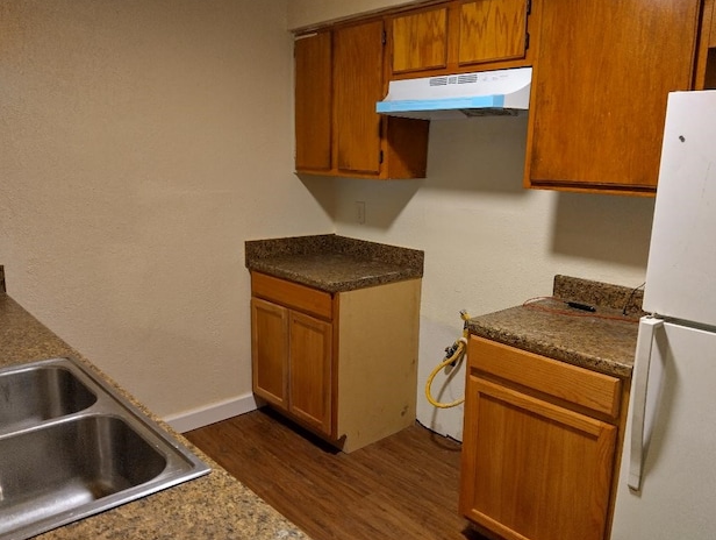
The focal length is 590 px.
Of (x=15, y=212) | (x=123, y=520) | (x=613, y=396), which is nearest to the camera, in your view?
(x=123, y=520)

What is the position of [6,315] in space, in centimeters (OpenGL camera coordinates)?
(-125, -16, -209)

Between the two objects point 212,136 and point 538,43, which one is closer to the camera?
point 538,43

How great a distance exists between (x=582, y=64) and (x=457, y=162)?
934mm

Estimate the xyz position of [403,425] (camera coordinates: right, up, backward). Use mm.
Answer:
(250, -845, -3179)

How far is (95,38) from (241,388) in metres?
1.91

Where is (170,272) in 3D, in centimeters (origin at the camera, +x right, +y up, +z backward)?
(-94, -1, -295)

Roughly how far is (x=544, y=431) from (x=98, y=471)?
1352mm

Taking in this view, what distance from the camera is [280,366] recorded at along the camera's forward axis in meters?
3.13

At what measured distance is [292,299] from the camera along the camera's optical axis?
9.75 feet

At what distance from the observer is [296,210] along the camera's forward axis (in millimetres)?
3398

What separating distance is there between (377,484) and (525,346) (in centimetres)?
112

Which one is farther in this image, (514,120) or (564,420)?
(514,120)

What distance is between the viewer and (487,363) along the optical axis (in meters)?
2.07

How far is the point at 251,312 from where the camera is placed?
3281 mm

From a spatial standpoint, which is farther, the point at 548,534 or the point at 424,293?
the point at 424,293

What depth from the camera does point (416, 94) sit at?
253 cm

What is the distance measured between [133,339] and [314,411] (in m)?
0.96

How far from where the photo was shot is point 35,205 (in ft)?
8.29

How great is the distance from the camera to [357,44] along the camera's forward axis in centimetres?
285

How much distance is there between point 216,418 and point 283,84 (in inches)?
73.9

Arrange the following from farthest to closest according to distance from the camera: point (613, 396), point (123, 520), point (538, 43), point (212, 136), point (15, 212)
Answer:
1. point (212, 136)
2. point (15, 212)
3. point (538, 43)
4. point (613, 396)
5. point (123, 520)

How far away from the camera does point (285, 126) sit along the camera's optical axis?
129 inches
